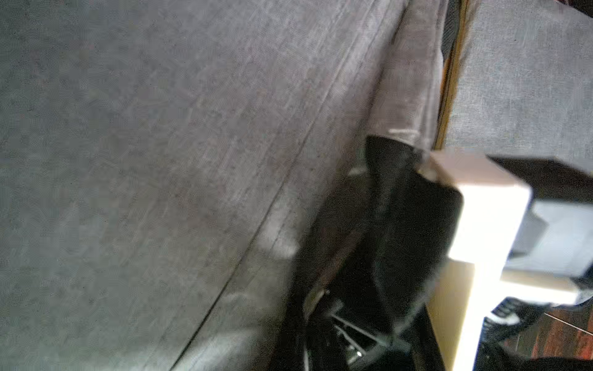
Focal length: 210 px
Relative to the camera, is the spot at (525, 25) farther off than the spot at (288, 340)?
Yes
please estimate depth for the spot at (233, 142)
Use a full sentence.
Looking through the camera, the spot at (233, 142) is about 72 mm away.
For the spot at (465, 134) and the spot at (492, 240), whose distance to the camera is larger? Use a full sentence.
Of the spot at (465, 134) and the spot at (492, 240), the more distant from the viewpoint is the spot at (465, 134).
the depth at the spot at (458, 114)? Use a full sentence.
Relative to the camera, the spot at (458, 114) sits at a depth of 285 mm.
